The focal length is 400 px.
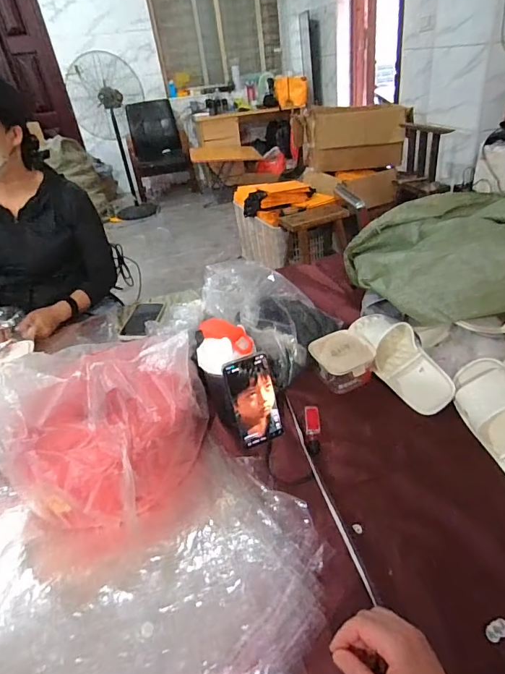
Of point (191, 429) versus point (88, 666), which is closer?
point (88, 666)

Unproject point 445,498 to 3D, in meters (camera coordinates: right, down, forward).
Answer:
(0.290, 0.239, 0.612)

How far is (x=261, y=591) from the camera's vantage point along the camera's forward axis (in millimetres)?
504

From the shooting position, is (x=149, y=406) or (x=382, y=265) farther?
(x=382, y=265)

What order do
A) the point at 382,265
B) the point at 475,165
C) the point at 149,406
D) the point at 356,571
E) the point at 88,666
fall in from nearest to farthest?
the point at 88,666 < the point at 356,571 < the point at 149,406 < the point at 382,265 < the point at 475,165

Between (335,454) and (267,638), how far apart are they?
285 millimetres

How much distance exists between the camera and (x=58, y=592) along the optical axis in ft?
1.755

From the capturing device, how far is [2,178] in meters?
1.060

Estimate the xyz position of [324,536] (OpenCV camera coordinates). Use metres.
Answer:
(0.101, 0.271, 0.578)

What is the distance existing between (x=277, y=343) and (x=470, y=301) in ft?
1.218

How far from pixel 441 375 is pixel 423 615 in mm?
389

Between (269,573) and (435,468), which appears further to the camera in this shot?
(435,468)

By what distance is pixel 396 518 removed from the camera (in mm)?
595

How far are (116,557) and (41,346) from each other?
0.709 metres

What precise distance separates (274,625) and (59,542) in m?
0.324

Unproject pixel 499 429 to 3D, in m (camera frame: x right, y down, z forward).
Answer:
(0.454, 0.167, 0.733)

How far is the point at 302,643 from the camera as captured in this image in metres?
0.481

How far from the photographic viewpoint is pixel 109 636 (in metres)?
0.487

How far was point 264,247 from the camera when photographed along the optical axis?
2.849 meters

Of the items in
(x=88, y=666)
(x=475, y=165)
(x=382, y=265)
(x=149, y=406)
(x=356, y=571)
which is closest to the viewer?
(x=88, y=666)

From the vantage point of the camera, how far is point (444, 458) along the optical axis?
0.659m

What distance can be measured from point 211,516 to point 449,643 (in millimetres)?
317

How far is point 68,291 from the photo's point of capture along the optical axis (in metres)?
1.297
